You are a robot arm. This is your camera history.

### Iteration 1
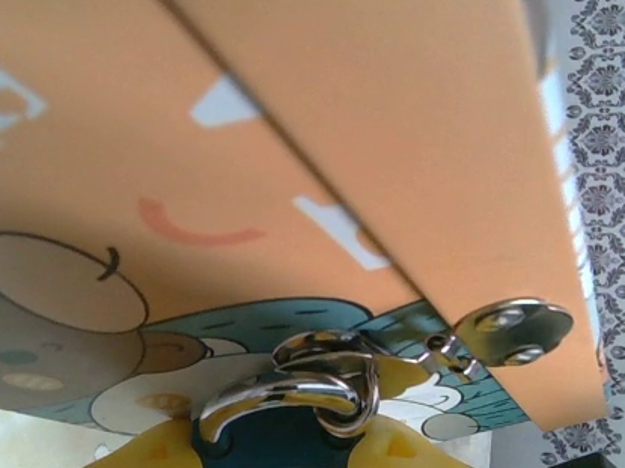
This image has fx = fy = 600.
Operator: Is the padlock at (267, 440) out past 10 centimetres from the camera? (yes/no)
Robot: no

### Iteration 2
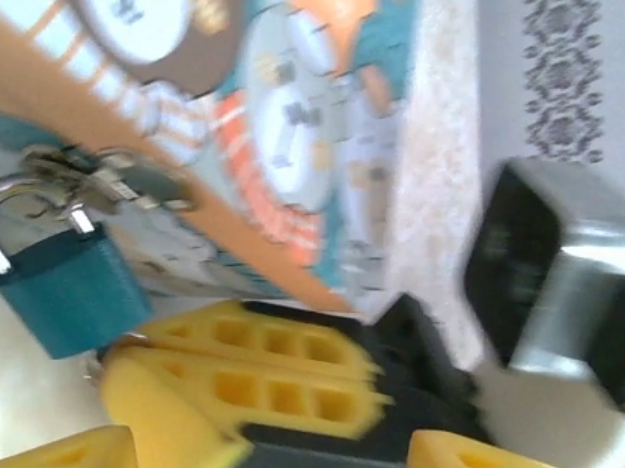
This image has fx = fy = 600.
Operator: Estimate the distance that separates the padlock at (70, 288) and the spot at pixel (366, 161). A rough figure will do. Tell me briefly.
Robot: Best guess: 8 centimetres.
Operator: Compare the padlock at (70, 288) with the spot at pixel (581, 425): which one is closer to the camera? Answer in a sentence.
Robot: The closer one is the padlock at (70, 288).
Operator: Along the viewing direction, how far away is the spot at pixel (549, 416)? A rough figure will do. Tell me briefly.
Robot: 15 centimetres or so.
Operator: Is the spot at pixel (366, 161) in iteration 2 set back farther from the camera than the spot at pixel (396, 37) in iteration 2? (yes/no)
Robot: no
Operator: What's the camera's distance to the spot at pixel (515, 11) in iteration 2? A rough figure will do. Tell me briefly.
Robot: Estimated at 66 centimetres.

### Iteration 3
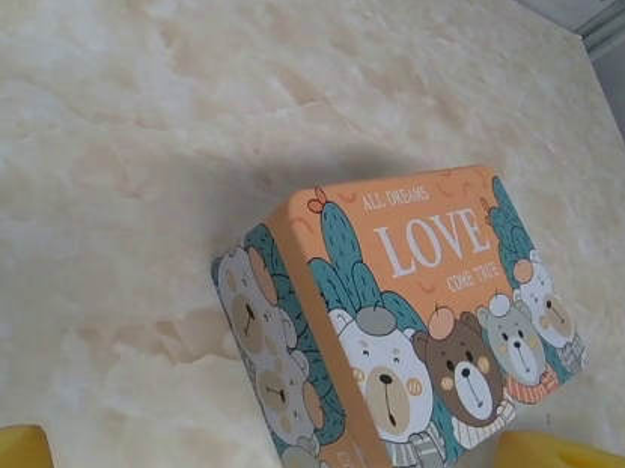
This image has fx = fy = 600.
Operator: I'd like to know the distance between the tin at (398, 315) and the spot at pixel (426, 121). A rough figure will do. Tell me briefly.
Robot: Straight line: 26 centimetres.
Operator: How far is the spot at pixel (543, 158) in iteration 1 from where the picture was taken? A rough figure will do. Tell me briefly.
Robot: About 4 centimetres from the camera.
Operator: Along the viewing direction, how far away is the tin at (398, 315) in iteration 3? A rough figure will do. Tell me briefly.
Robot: Somewhere near 26 centimetres.

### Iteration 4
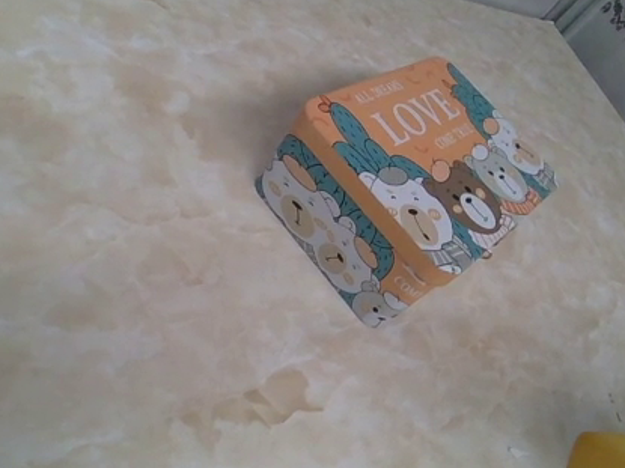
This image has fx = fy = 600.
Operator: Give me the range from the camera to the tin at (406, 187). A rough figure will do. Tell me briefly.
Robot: Depth: 34 centimetres.
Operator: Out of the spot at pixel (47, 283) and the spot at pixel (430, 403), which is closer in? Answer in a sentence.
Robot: The spot at pixel (47, 283) is closer.
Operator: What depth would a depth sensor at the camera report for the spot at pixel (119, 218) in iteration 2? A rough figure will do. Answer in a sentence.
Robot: It's roughly 12 centimetres from the lens.
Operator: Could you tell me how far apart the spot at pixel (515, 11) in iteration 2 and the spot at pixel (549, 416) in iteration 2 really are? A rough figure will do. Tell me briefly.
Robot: About 61 centimetres.
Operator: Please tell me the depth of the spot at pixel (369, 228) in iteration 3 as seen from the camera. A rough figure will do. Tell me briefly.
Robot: Roughly 27 centimetres from the viewpoint.
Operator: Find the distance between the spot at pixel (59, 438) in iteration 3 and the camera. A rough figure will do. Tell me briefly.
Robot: 22 centimetres.
